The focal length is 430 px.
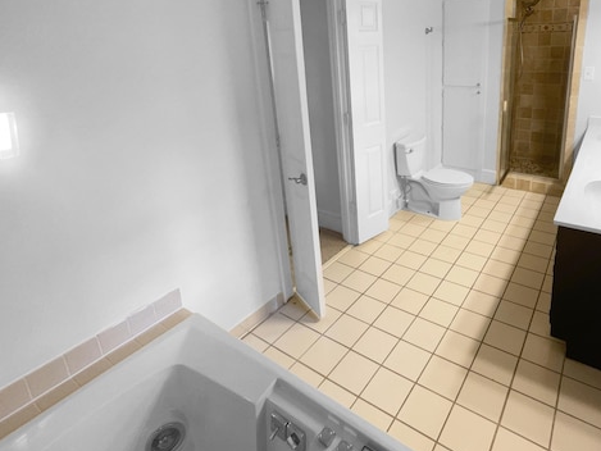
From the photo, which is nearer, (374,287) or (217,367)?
(217,367)

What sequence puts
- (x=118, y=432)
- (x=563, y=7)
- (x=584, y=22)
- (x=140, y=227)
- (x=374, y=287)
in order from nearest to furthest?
(x=118, y=432)
(x=140, y=227)
(x=374, y=287)
(x=584, y=22)
(x=563, y=7)

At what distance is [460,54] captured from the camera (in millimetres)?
4254

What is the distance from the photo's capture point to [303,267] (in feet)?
8.91

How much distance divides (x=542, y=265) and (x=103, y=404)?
286 centimetres

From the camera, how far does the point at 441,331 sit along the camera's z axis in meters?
2.47

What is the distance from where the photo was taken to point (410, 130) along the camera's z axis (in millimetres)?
4043

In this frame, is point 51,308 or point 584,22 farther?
point 584,22

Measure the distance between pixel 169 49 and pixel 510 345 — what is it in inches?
88.6

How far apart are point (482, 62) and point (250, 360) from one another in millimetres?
3800

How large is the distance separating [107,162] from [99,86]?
11.2 inches

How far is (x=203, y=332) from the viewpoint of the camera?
1.87 meters

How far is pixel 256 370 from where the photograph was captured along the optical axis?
5.28 feet

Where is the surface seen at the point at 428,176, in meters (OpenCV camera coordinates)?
(1.18, -0.45, 3.90)

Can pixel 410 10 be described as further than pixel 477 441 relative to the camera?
Yes

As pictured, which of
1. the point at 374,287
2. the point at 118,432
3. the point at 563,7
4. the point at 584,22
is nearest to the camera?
the point at 118,432

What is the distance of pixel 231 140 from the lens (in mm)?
2305

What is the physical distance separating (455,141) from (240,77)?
9.97 feet

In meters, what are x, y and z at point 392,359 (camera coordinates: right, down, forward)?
(0.51, 0.73, 2.30)

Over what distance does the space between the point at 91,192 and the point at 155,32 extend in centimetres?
71

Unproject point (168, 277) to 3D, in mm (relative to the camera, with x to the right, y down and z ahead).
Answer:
(-627, 254, 2135)

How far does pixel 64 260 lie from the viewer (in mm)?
1743

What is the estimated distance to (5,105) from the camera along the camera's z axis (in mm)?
1527
